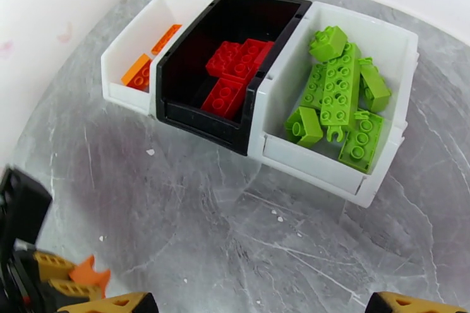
Suppose the smaller orange brick at (155, 48) moved straight down the image without any sideways drift. Would it end up in the right half of the frame? -> No
If someone crossed the red studded plastic brick at (225, 53) over to the gripper's opposite side, would it move left or right as seen by the camera? -> Right
